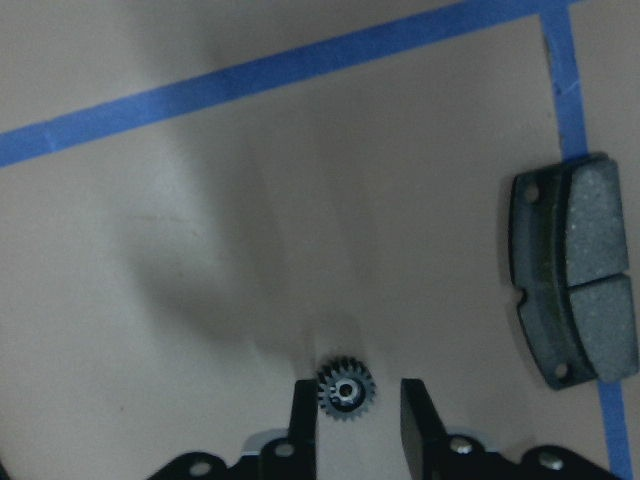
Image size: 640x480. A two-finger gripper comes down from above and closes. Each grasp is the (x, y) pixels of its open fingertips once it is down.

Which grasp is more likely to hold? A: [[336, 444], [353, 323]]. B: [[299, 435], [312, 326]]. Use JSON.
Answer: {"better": "A", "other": "slips"}

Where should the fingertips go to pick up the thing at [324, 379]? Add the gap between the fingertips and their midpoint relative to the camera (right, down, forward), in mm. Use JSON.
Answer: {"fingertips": [[290, 386], [400, 384]], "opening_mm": 42, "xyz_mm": [9, 54, 176]}

